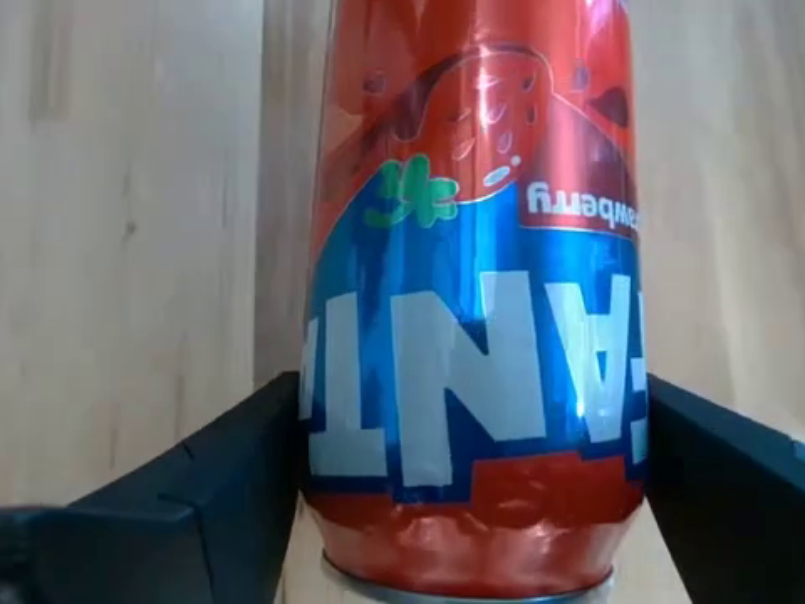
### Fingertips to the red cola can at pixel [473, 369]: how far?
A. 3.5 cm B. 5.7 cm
A. 3.5 cm

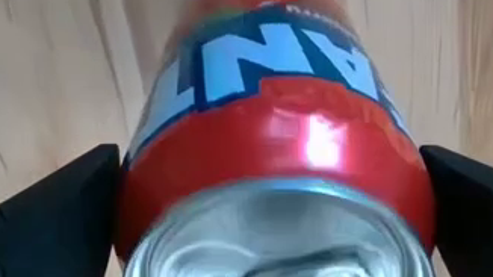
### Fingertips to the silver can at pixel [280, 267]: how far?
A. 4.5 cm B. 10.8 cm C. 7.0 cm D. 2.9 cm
D. 2.9 cm

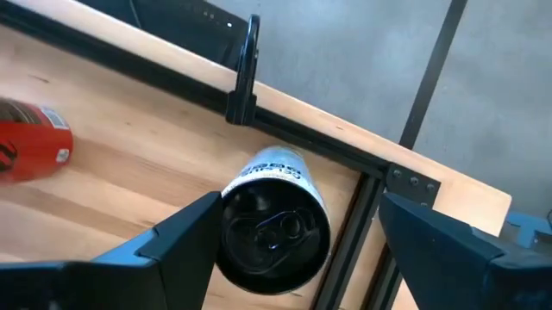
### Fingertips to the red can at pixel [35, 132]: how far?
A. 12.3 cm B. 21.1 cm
B. 21.1 cm

